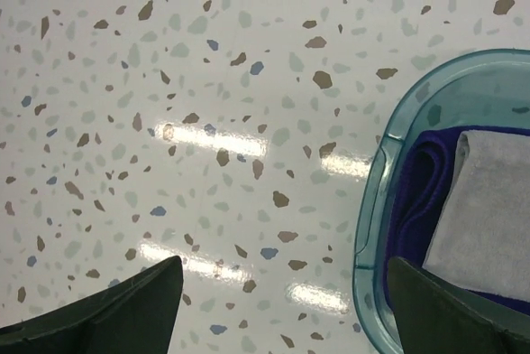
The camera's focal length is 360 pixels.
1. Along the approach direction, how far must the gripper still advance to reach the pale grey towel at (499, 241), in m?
0.087 meters
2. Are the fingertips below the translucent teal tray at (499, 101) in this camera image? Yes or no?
yes
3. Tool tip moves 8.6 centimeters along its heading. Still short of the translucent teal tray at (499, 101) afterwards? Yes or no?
yes
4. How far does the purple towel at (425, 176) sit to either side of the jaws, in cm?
right 11.7 centimeters
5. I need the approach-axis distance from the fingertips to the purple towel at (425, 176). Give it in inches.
5.4 inches
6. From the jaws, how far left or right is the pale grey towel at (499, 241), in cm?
right 17.1 centimeters
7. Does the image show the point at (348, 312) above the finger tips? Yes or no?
no
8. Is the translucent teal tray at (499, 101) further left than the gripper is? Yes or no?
no
